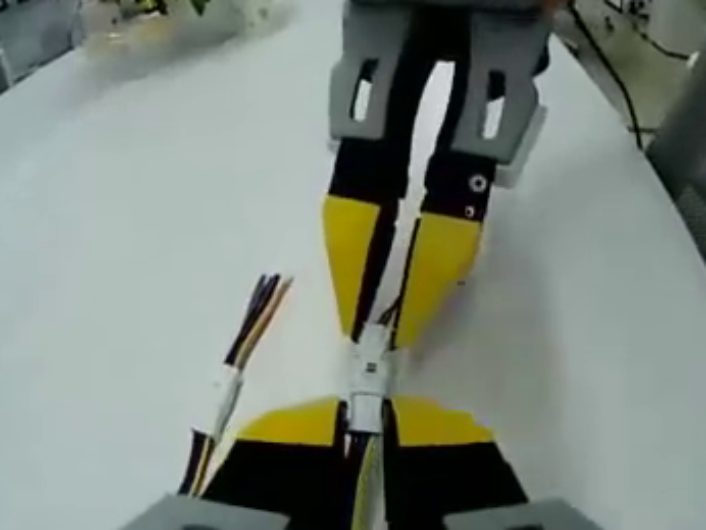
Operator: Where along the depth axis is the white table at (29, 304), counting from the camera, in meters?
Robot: 0.231
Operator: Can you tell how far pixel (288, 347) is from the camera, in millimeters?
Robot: 200
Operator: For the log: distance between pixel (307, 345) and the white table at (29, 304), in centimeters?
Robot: 20.0
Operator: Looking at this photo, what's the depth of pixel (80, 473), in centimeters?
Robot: 15.2
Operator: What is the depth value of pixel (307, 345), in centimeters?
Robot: 20.0
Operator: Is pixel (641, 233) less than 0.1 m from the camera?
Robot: no
